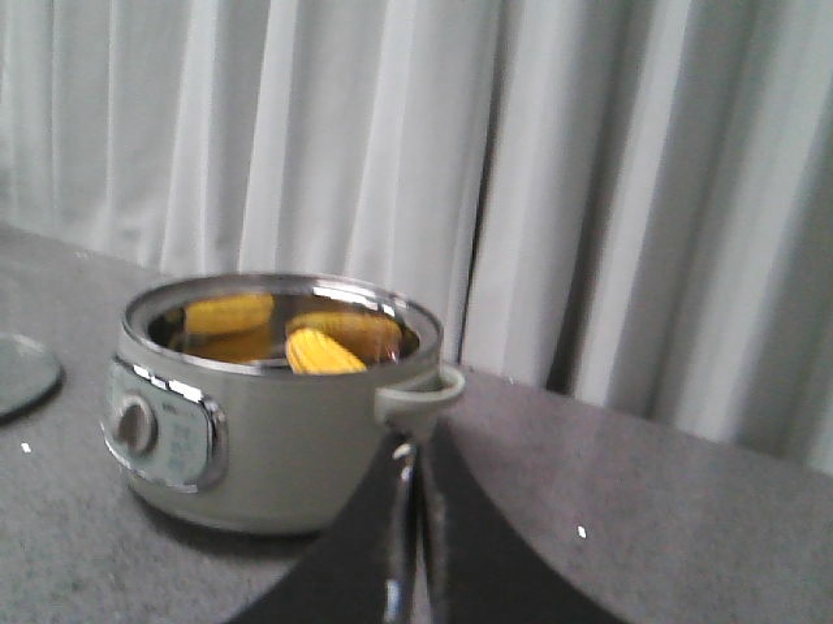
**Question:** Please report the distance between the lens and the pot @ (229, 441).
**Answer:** ~39.0 centimeters

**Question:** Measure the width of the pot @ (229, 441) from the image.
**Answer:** ~22.7 centimeters

